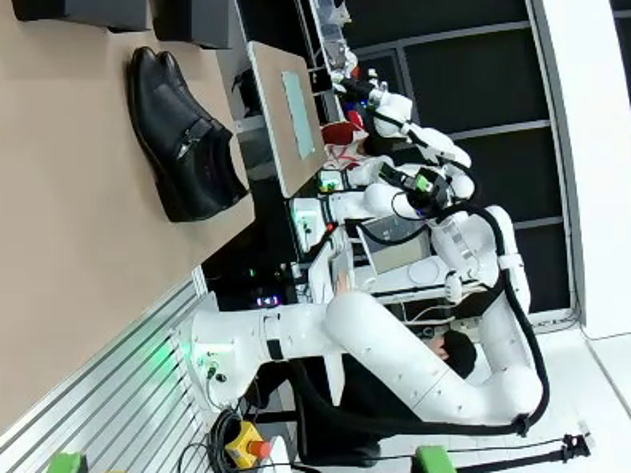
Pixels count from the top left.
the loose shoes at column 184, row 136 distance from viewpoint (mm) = 803
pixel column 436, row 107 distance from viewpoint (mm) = 4253
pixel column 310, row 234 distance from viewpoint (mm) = 2349
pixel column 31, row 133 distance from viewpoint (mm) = 548
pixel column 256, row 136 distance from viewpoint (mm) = 2365
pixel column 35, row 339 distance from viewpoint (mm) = 500
